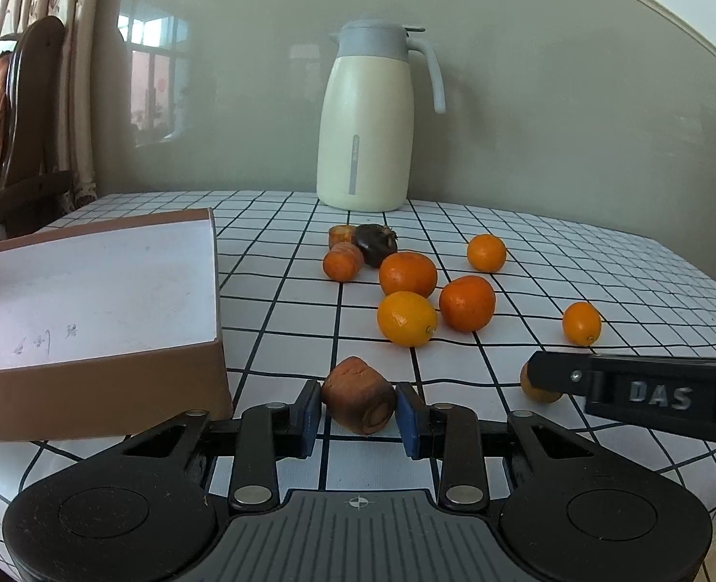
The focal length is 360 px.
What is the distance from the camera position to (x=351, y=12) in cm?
46.3

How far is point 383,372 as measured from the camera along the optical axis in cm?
19.5

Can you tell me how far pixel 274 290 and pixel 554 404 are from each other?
208mm

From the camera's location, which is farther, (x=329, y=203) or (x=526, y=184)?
(x=526, y=184)

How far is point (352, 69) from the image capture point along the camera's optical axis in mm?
404

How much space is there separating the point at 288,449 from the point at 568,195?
685mm

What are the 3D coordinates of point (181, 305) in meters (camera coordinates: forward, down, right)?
(0.236, 0.009, -0.126)

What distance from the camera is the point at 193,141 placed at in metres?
0.559

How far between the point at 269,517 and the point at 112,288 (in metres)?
0.270

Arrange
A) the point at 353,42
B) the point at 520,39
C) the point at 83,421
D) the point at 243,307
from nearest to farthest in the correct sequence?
1. the point at 83,421
2. the point at 243,307
3. the point at 353,42
4. the point at 520,39

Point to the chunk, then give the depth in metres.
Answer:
(356, 396), 0.131 metres

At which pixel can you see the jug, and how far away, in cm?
(367, 129), 42.7 cm

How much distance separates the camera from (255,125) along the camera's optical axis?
21.66 inches

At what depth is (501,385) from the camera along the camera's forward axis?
0.624 ft

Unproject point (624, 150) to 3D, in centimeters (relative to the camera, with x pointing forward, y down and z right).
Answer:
(53.7, -28.8, 53.2)

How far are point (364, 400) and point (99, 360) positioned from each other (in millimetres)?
106

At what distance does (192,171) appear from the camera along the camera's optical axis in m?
0.581

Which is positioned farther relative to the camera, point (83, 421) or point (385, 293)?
point (385, 293)

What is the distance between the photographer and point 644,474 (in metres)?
0.053
